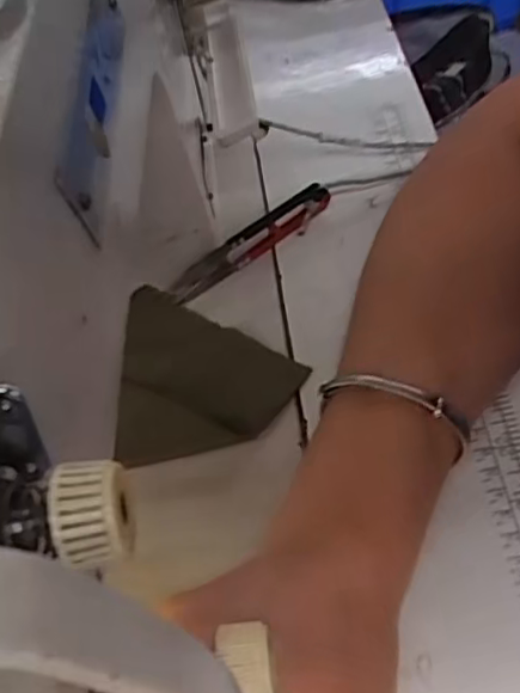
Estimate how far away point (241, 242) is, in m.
0.41
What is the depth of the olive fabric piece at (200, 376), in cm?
37.6
